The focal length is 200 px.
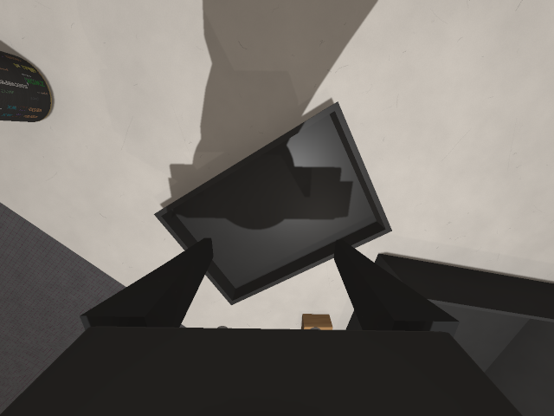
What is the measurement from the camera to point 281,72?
175 millimetres

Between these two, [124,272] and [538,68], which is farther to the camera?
[124,272]

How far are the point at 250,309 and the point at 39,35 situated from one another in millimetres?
344

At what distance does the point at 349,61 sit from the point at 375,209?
0.450ft

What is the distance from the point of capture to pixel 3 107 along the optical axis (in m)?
0.153

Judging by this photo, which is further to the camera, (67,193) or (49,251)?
(49,251)

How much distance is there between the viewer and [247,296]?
23.3 cm

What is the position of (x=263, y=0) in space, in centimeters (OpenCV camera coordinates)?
(-1.1, -16.6, 15.8)

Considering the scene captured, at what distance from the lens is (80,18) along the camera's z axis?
163mm

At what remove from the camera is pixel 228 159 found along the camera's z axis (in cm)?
20.1

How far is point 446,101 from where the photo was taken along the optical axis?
0.598 feet

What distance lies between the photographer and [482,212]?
220 millimetres

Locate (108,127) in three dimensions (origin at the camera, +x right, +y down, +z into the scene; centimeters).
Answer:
(-16.3, -7.7, 19.1)

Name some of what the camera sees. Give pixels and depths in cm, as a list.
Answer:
- tray [281,208]: 21.6 cm
- block [316,321]: 26.1 cm
- bin [489,334]: 28.0 cm

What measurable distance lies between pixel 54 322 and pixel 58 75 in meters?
1.592

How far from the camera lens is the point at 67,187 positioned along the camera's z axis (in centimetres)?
21.2

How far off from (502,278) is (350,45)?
314mm
